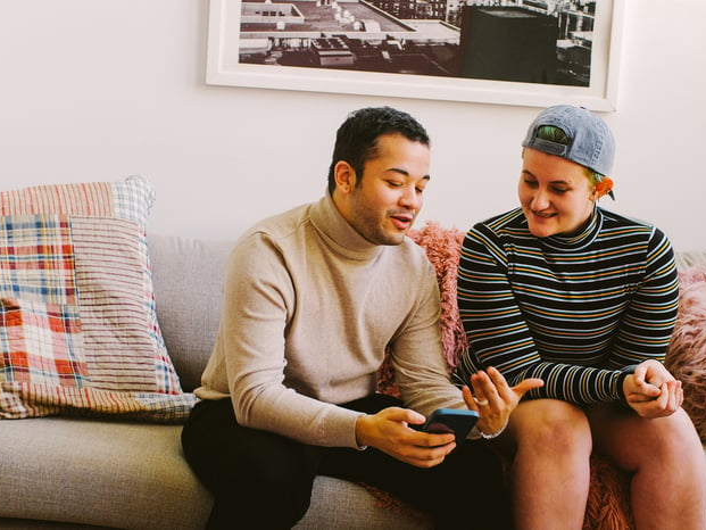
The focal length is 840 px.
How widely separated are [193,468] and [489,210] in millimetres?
1238

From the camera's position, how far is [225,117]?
2348 mm

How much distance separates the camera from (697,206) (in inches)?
98.0

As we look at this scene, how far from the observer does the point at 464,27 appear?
7.71ft

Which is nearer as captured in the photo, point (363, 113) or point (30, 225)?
point (363, 113)

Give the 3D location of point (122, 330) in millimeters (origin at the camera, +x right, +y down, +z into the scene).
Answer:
(-513, 145, 1884)

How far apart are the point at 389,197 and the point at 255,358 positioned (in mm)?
387

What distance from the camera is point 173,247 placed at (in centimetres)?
212

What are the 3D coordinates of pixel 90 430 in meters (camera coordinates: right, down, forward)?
(-0.52, 0.33, 1.67)

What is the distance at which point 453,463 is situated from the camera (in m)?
1.53

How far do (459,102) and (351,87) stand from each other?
31 centimetres

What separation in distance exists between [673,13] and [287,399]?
1705 millimetres

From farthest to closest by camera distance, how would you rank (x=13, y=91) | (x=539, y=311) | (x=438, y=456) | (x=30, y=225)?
(x=13, y=91)
(x=30, y=225)
(x=539, y=311)
(x=438, y=456)

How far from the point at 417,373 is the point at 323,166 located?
86cm

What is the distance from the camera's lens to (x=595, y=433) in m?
1.63

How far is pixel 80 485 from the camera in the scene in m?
1.51

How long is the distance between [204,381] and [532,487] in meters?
0.66

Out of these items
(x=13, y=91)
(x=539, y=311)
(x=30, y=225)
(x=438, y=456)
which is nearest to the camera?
(x=438, y=456)

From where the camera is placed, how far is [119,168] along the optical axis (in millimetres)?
2345

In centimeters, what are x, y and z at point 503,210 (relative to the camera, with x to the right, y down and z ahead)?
(43, -16, 243)

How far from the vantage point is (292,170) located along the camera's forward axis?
2371mm

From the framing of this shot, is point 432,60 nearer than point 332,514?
No
